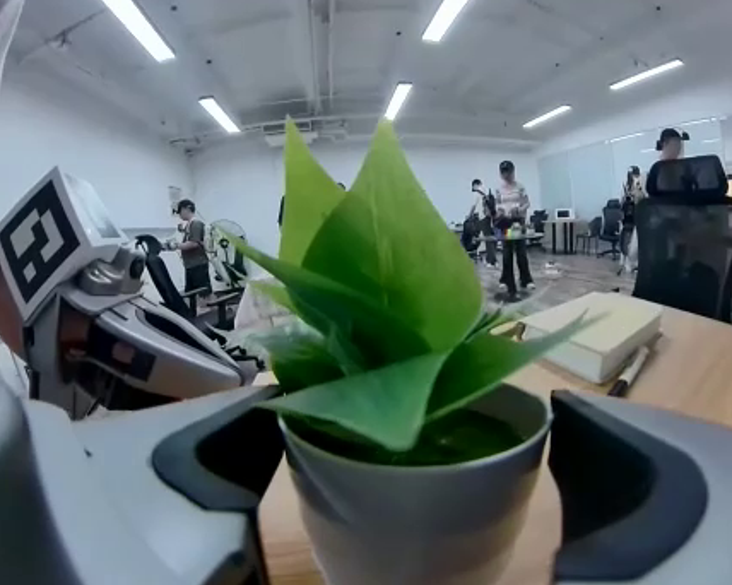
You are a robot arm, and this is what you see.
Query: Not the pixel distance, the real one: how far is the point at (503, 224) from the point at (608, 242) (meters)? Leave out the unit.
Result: 3.28
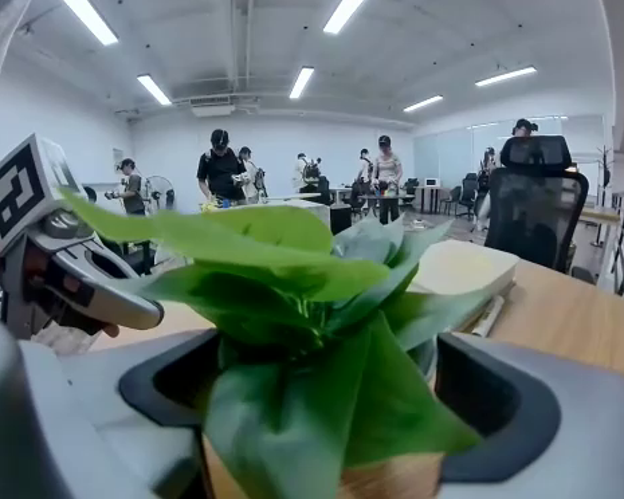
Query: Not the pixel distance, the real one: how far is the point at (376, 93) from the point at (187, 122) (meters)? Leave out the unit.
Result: 5.26
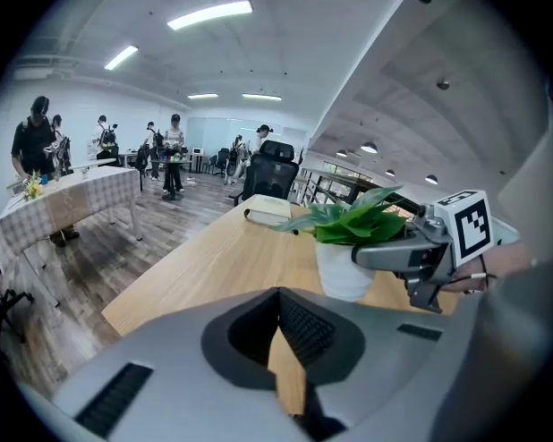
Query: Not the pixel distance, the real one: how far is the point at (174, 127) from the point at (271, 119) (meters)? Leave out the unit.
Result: 3.69
